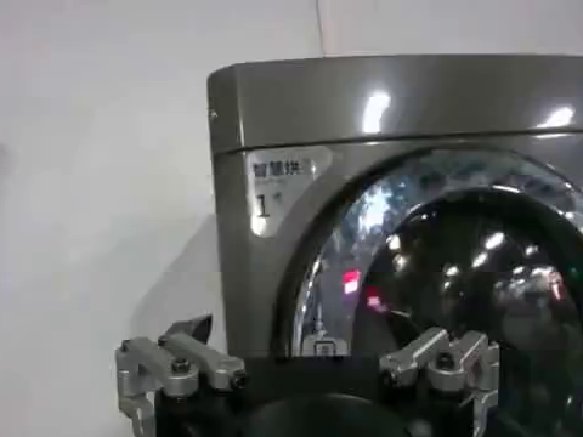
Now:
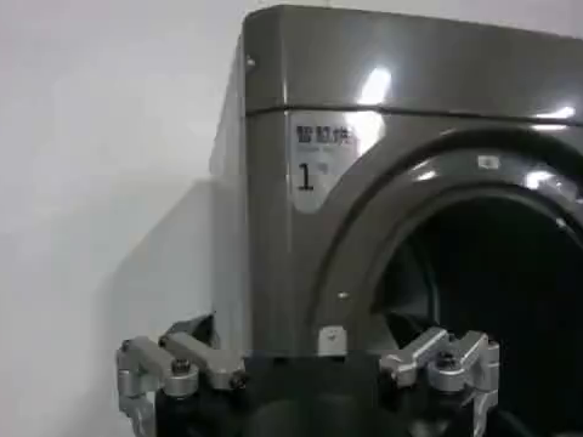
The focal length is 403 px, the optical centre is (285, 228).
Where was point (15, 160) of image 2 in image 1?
[50, 210]
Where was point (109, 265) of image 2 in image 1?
[135, 297]
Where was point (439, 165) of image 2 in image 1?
[394, 183]
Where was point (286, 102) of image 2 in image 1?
[243, 145]
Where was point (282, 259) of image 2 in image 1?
[247, 280]
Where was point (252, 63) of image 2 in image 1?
[215, 115]
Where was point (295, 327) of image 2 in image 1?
[261, 340]
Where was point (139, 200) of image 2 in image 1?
[158, 236]
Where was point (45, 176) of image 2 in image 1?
[76, 221]
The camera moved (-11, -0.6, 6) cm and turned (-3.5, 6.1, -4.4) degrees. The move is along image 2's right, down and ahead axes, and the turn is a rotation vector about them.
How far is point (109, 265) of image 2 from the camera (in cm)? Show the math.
In image 1: (135, 297)
Lens distortion: small
With the camera's turn undone = (135, 297) rotated by (3.5, -6.1, 4.4) degrees = (81, 261)
Shift in x = 81 - 109 = -28 px
Pixels from centre = 81 - 285 = -204 px
Depth = (focal length × move right - pixels from centre × move ahead) / shift = (403 × (-11) - (-204) × 6) / (-28) = (-4433 - (-1224)) / (-28) = -3209 / (-28) = 114.6 cm
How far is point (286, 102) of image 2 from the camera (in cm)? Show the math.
In image 1: (243, 145)
Lens distortion: small
With the camera's turn undone = (243, 145) rotated by (3.5, -6.1, 4.4) degrees = (206, 113)
Shift in x = 206 - 286 = -80 px
Pixels from centre = 206 - 285 = -79 px
Depth = (focal length × move right - pixels from centre × move ahead) / shift = (403 × (-11) - (-79) × 6) / (-80) = (-4433 - (-474)) / (-80) = -3959 / (-80) = 49.5 cm
